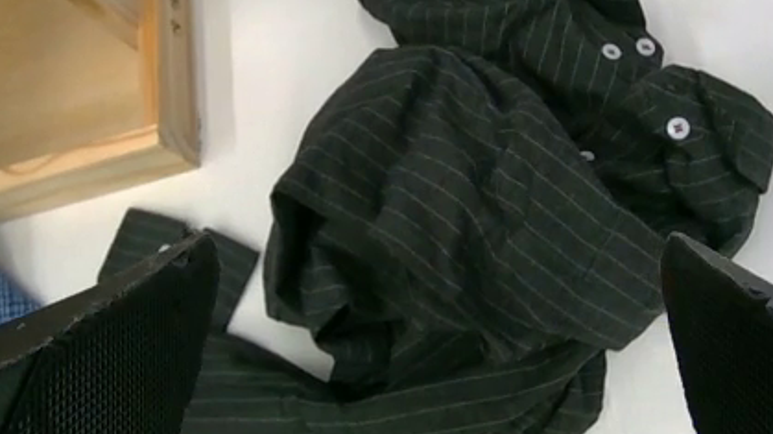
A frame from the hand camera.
Input: Locate the shirt and estimate the distance from the camera (cm). Write "null" for anything that's not in the picture.
Output: (491,233), 35.5 cm
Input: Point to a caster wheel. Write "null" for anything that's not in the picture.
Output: null
